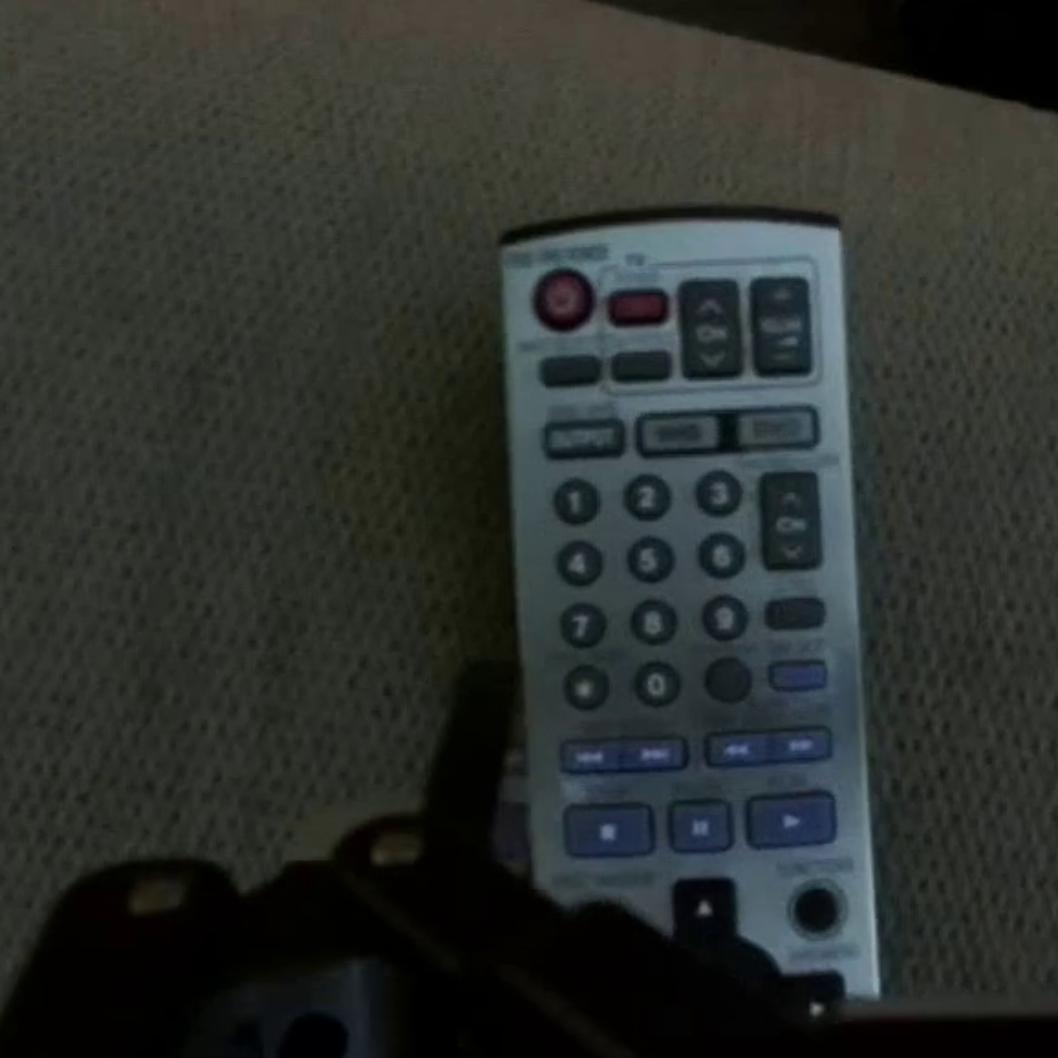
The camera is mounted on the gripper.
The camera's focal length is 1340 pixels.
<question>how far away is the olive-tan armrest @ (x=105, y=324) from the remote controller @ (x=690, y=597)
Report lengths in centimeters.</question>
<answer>Around 10.8 centimeters.</answer>
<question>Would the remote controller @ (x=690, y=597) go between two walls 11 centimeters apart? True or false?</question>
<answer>True.</answer>
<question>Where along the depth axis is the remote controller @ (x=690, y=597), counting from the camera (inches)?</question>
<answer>That's 8.1 inches.</answer>
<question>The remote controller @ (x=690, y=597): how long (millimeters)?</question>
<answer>108 millimeters end to end.</answer>
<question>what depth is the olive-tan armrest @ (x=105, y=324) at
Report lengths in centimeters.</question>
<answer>The olive-tan armrest @ (x=105, y=324) sits about 22.3 centimeters away.</answer>
